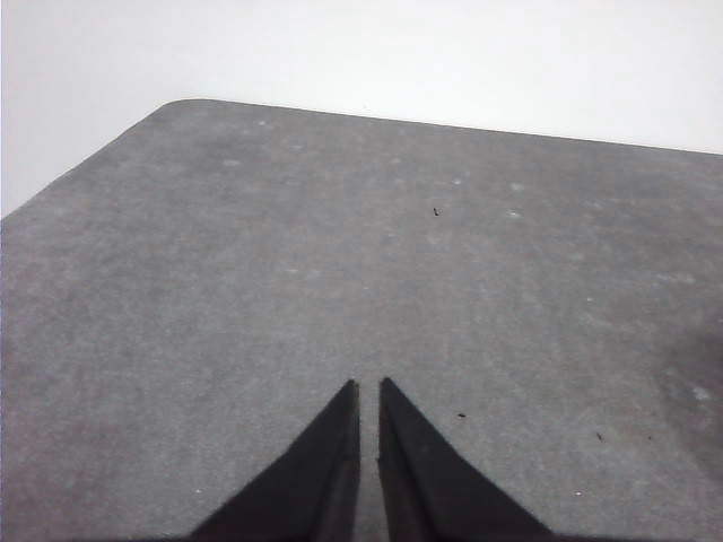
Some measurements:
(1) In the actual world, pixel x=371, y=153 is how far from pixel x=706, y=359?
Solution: 39.3 centimeters
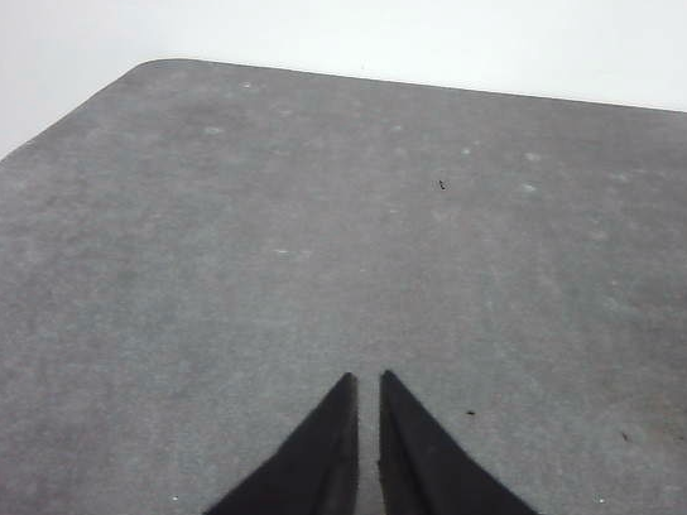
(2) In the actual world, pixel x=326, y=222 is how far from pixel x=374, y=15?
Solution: 36.3 centimeters
